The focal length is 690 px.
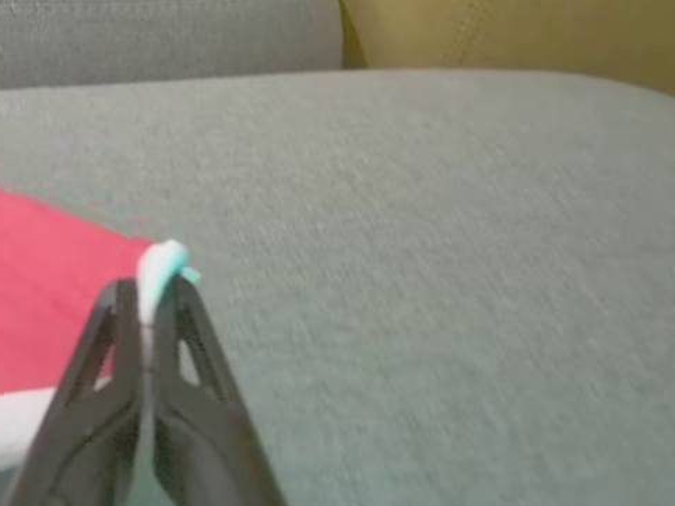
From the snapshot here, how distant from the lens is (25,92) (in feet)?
0.849

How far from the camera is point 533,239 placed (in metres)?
0.257

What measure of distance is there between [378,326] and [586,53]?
30.5 centimetres

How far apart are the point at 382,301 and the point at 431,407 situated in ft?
0.116

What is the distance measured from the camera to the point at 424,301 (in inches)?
8.82

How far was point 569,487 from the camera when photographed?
0.197m

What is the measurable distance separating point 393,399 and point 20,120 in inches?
6.51

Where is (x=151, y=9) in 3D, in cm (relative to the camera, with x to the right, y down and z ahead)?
(-10.4, -14.1, 38.4)

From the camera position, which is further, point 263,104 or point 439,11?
point 439,11

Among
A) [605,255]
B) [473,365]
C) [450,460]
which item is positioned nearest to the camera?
[450,460]

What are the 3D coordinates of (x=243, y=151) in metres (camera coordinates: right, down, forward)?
(-0.034, -0.037, 0.255)

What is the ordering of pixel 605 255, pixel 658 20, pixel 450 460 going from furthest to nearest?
pixel 658 20, pixel 605 255, pixel 450 460

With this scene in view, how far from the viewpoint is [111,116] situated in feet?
0.833

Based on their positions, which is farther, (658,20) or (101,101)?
(658,20)

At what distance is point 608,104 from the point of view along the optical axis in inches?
13.62

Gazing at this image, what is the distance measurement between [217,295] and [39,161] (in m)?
0.085

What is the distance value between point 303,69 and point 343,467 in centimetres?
31.3

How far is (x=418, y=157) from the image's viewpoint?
278mm

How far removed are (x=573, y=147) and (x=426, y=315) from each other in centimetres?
12.4

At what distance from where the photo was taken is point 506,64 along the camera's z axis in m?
0.454

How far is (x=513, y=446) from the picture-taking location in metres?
0.199

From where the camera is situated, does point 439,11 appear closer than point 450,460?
No

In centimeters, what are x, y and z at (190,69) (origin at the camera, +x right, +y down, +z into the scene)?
(-8.6, -11.1, 40.7)
